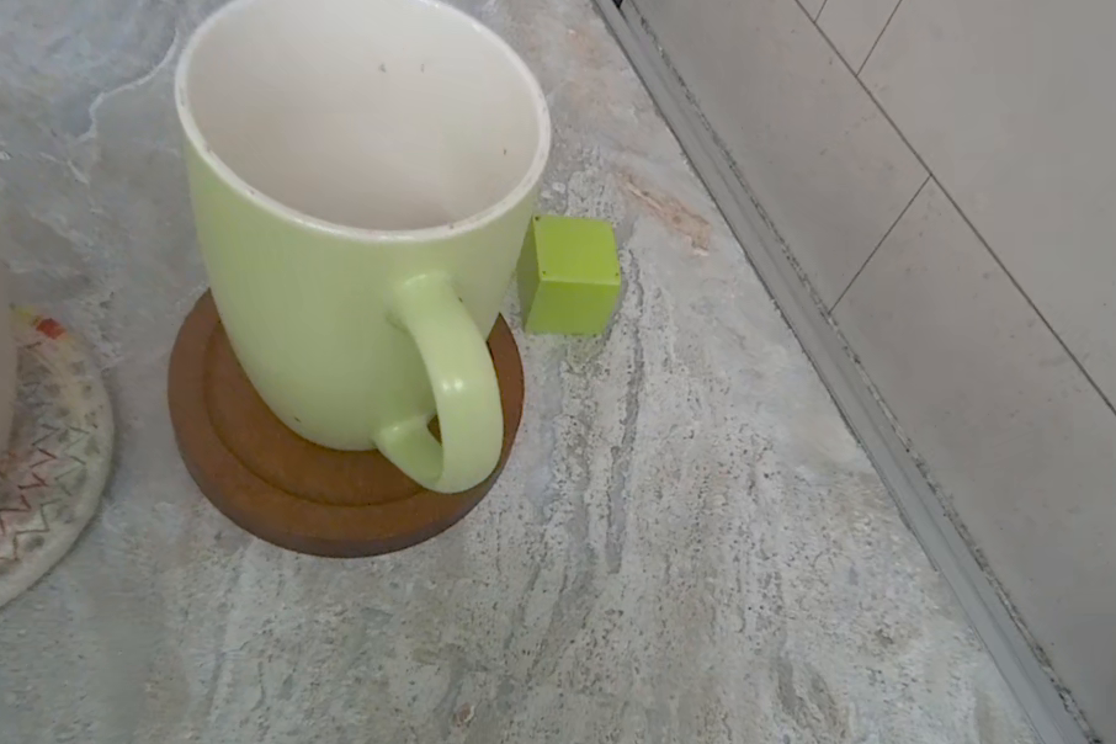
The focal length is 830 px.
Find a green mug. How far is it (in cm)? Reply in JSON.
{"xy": [363, 118], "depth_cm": 22.8}
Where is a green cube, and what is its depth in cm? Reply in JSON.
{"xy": [569, 272], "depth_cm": 29.0}
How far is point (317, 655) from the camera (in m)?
0.229
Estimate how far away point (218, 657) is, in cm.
22.3
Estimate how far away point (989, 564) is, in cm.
36.6
